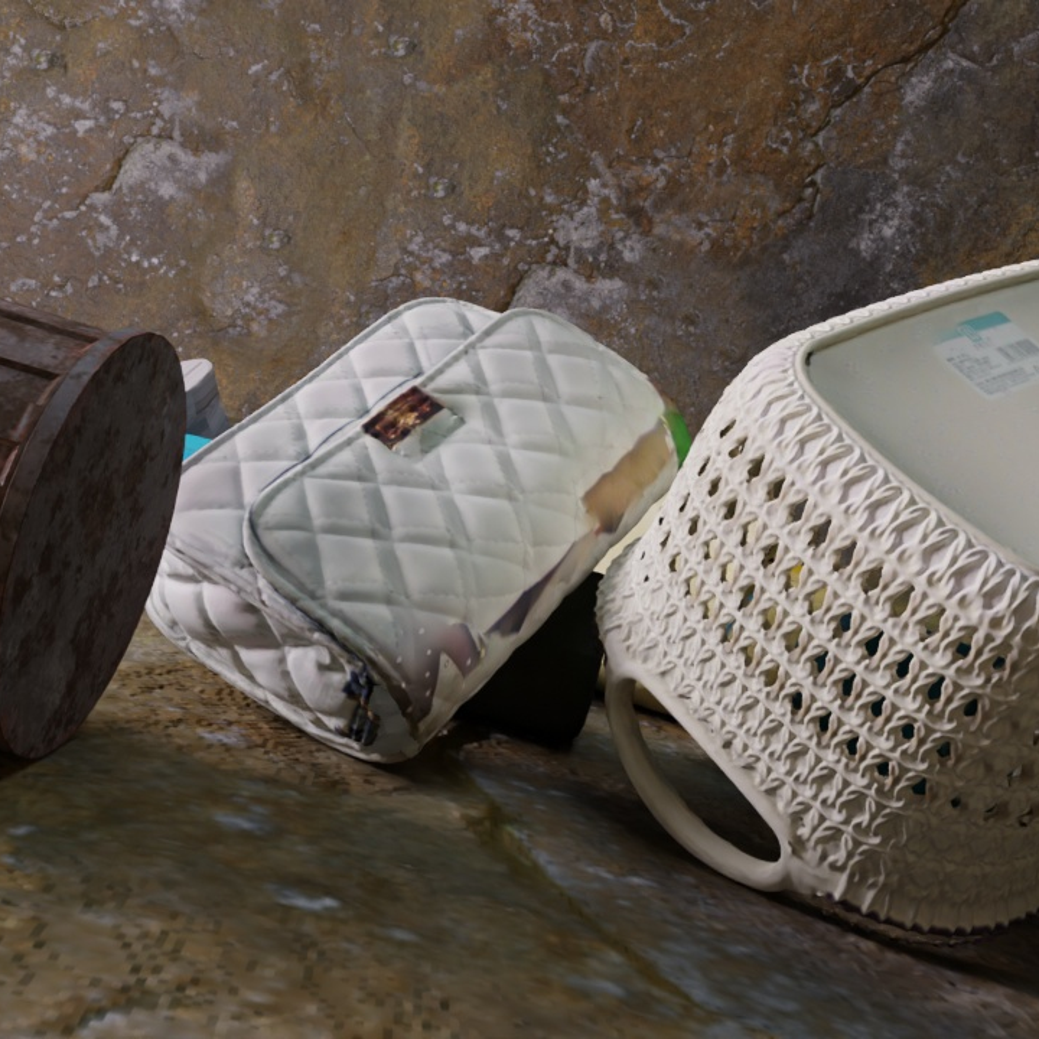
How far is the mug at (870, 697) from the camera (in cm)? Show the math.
Endpoints: (707, 682), (1028, 682)
Real size ≈ 13.9 cm
Size in pixels = 1028 - 707 = 321 px
Focal length ≈ 1320 px
Distance from the camera = focal length · real size / size in pixels = 1320 · 13.9 / 321 = 57.2 cm
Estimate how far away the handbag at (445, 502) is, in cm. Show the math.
Endpoints: (579, 327), (236, 688)
Real size ≈ 18.6 cm
Size in pixels = √((579 - 236)² + (688 - 327)²) = 498 px
Distance from the camera = focal length · real size / size in pixels = 1320 · 18.6 / 498 = 49.3 cm
